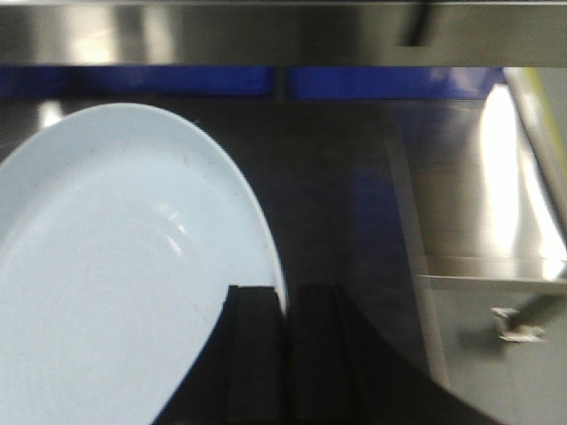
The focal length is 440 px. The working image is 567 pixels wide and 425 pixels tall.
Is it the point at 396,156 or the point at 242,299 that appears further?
the point at 396,156

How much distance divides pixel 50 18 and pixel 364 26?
0.789ft

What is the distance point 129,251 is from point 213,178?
46 mm

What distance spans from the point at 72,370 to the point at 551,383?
116.7 cm

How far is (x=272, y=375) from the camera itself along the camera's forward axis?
8.3 cm

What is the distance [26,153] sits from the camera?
0.600 ft

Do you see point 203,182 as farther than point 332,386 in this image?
Yes

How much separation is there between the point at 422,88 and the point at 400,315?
73.8cm

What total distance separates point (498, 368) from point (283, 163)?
943 mm

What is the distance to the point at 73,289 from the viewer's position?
0.576 ft

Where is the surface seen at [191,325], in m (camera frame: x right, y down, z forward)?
(-0.032, 0.046, 0.156)

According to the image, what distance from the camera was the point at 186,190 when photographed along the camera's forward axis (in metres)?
0.171

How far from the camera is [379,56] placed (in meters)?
0.361

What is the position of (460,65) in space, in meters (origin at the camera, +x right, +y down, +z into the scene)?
(0.147, -0.107, 0.366)

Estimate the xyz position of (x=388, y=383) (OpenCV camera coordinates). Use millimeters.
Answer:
(18, 33, 76)

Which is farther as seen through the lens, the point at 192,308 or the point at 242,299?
the point at 192,308

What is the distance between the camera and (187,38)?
0.351m

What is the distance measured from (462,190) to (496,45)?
55.5 centimetres

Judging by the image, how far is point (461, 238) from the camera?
0.798m

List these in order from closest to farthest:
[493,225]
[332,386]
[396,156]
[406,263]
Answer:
[332,386] → [406,263] → [396,156] → [493,225]

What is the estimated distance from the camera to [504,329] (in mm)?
1028

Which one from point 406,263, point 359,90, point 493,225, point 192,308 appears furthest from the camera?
point 359,90

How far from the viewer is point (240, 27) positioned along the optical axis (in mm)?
341
